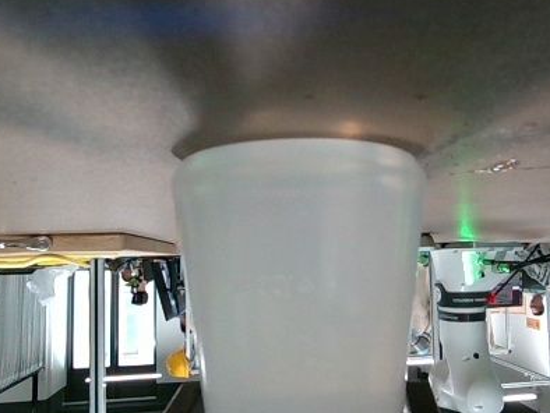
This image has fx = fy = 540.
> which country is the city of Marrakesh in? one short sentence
Marrakesh is in Morocco.
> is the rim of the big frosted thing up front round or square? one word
Round
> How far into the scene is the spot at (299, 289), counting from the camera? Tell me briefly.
Close to 120 mm.
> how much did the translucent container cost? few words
Can't tell from the photo
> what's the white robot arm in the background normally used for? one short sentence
It's used to pick up, move and handle things automatically.
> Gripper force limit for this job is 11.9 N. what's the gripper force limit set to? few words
11.9 N
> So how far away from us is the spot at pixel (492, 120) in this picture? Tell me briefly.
Maybe 115 mm.
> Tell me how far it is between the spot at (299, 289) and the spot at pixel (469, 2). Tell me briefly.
Straight line: 74 mm.
